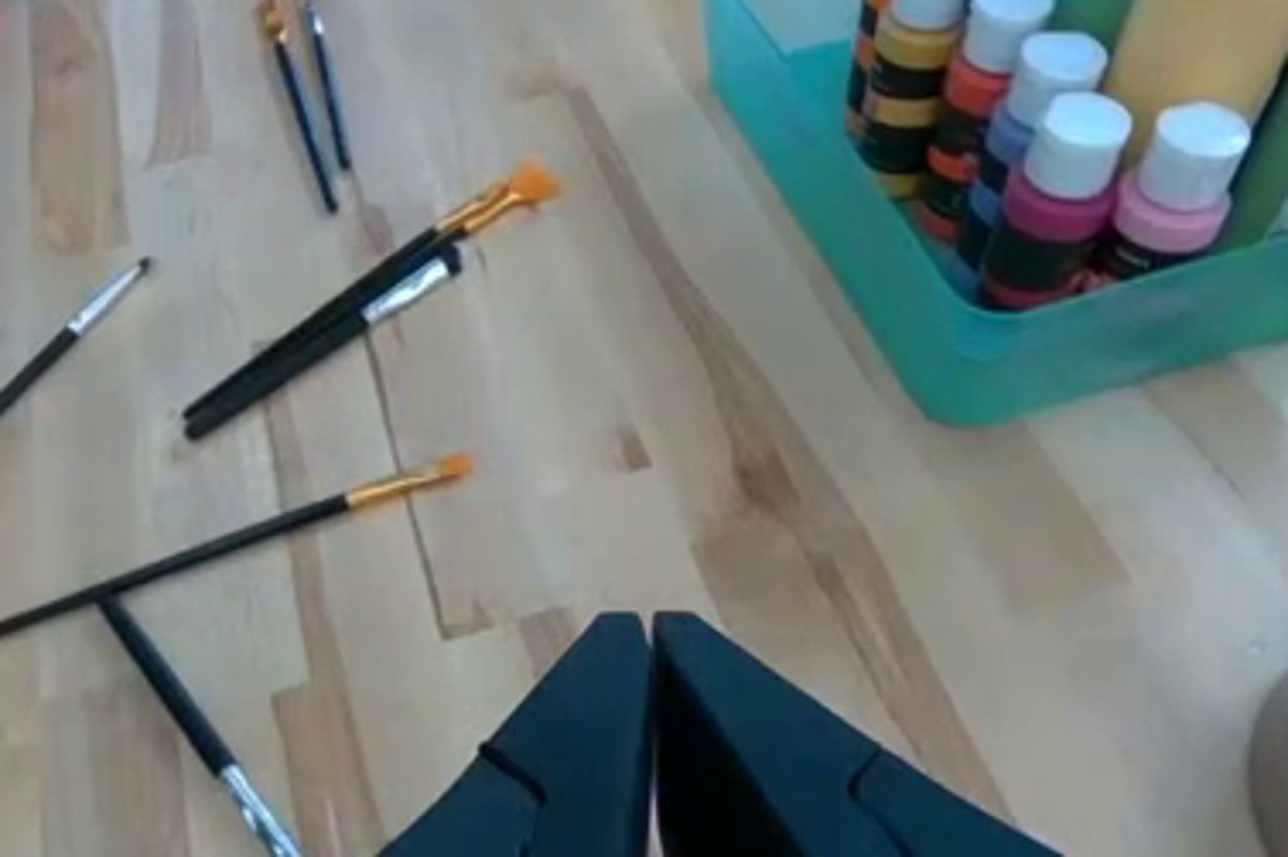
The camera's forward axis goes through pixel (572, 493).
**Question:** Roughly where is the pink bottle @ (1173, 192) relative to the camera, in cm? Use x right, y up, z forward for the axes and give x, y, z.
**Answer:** (18.6, 8.8, 33.3)

